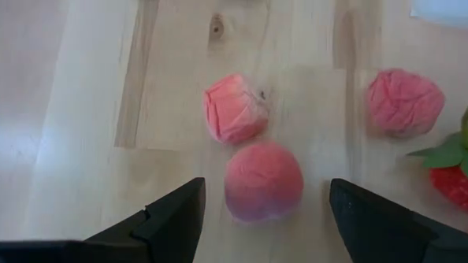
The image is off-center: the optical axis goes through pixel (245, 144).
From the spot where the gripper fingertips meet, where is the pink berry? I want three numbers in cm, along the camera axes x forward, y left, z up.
-1.5, 0.4, 0.7
